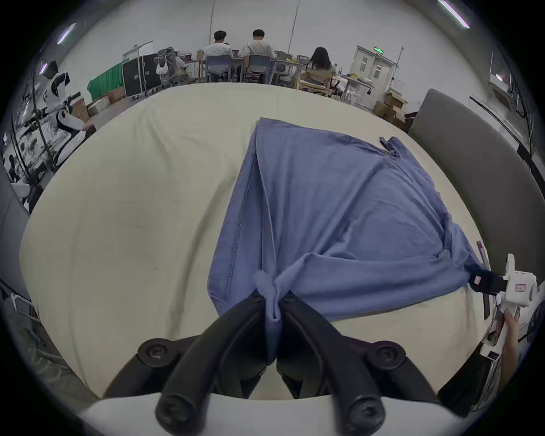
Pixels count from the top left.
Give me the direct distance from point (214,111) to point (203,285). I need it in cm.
around 52.1 centimeters
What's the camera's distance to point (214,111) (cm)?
around 43.3 centimeters
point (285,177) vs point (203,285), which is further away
point (285,177)
